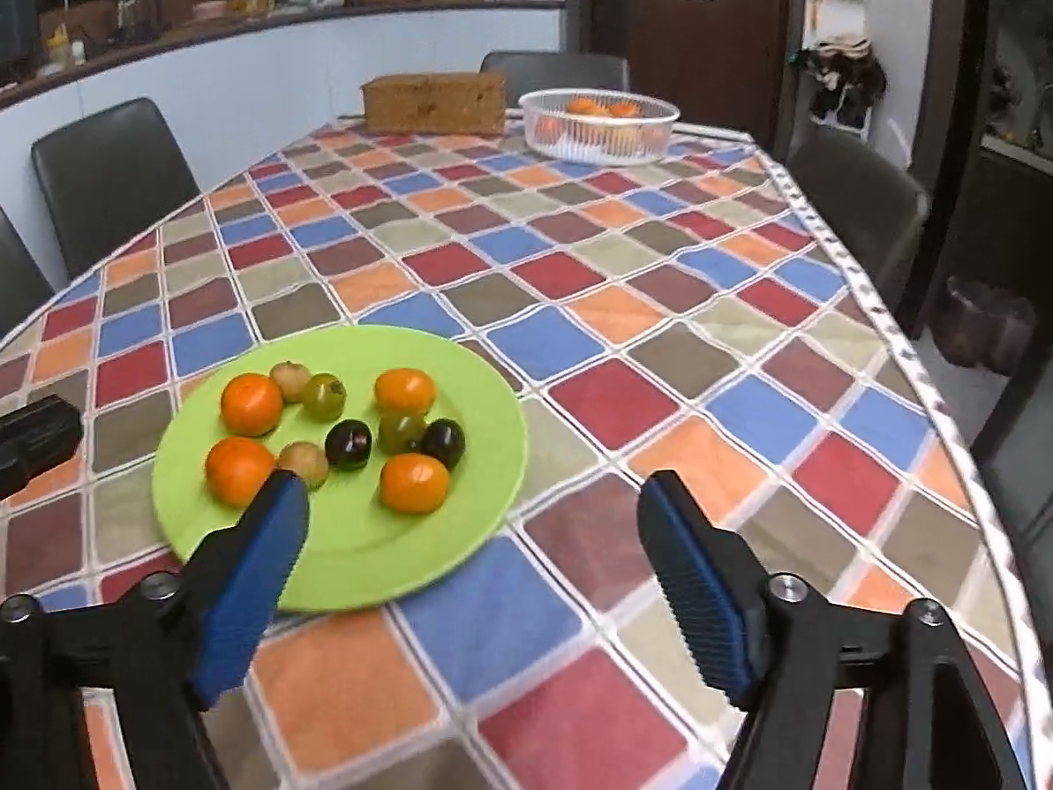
Q1. Judging by the image, how wide do you think the orange at [413, 481] is?
Options: 3.5 cm | 2.3 cm
A1. 3.5 cm

Q2. The dark round fruit at [349, 441] and the wicker box at [403, 102]: which one is nearer to the camera?
Options: the dark round fruit | the wicker box
A2. the dark round fruit

Q3. Where along the depth axis is the orange at [413, 481], counting from the camera?
Options: 16.3 cm | 26.2 cm
A3. 26.2 cm

